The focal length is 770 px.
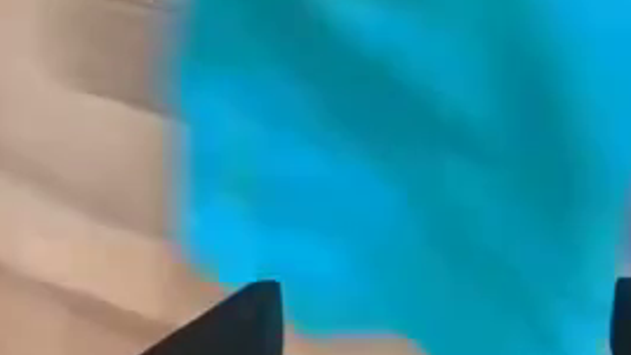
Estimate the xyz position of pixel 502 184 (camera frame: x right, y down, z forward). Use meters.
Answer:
(0.050, 0.002, 0.200)

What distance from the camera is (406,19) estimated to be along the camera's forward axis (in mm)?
190

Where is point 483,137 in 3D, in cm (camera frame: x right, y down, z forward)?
(4.4, -1.0, 19.6)

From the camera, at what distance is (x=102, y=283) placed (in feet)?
1.03

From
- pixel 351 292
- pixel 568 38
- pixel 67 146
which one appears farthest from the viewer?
pixel 67 146

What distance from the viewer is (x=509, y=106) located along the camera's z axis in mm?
188

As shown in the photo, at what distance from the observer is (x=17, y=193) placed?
1.017 ft

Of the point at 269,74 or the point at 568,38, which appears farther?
the point at 269,74

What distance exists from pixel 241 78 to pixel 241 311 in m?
0.14

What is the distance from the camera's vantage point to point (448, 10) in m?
0.18

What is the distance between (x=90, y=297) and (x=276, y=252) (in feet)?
0.35

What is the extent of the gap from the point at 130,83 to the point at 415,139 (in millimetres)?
114

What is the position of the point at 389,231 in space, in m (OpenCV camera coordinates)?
(0.023, 0.016, 0.227)

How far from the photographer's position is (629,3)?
166 millimetres

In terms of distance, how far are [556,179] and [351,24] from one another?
0.217 ft

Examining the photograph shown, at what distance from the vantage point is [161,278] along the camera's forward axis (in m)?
0.30

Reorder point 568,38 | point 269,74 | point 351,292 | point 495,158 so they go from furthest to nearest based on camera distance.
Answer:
point 351,292, point 269,74, point 495,158, point 568,38

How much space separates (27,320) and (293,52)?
19.6 cm

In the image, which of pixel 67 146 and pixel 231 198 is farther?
pixel 67 146

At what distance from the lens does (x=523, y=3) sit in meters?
0.17

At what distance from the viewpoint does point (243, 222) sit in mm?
253

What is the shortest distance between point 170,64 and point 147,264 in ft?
0.28

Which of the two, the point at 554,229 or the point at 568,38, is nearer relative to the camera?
the point at 568,38
